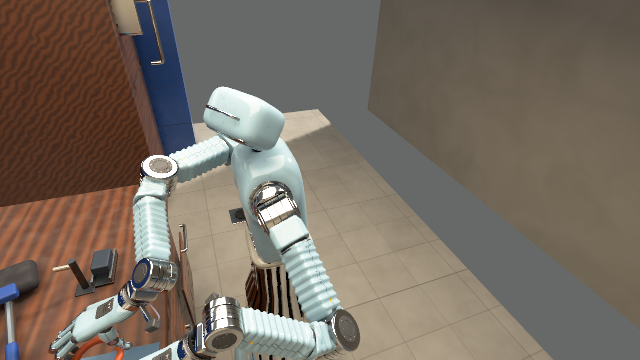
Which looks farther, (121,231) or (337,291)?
(337,291)

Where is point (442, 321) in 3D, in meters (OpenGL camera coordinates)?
(0.716, -0.827, -1.938)

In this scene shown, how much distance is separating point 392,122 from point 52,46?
10.514ft

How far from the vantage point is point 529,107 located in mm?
2336

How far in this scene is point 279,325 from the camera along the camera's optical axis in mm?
637

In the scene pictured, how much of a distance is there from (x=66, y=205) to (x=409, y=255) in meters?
2.002

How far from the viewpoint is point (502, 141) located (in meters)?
2.595

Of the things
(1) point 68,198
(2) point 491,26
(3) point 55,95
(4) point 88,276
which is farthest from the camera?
(2) point 491,26

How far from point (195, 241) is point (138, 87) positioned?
1.198 metres

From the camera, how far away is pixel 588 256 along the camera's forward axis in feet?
7.022

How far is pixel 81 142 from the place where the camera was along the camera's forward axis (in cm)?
217.4

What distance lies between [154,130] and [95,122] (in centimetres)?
71.1

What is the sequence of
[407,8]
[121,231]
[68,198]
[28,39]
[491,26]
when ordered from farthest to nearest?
[407,8], [491,26], [28,39], [68,198], [121,231]

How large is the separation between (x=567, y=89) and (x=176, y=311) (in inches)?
99.45

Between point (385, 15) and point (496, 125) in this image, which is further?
point (385, 15)

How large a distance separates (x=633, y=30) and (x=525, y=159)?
3.137 feet

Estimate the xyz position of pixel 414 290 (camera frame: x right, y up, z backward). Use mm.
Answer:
(601, -703, -2110)

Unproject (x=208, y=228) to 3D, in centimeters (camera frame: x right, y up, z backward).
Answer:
(-84.4, -36.7, -251.0)

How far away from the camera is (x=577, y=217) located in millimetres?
2161

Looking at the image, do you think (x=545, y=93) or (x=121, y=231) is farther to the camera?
(x=545, y=93)

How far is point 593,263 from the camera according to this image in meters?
2.119

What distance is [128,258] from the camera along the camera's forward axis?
1182mm

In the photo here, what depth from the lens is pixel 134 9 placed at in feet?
6.601
